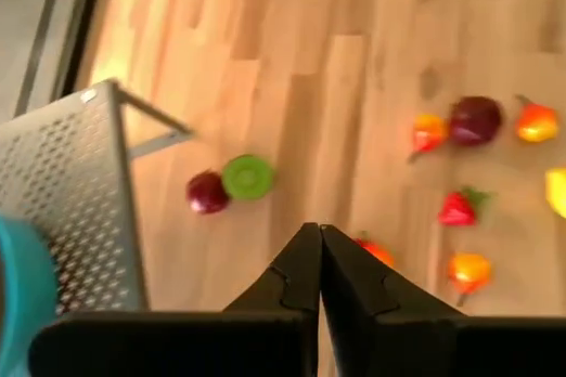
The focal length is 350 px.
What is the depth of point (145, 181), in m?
0.439
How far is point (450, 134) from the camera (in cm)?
33.7
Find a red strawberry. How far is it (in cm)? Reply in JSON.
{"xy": [458, 215], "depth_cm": 31.0}
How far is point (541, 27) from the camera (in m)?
0.343
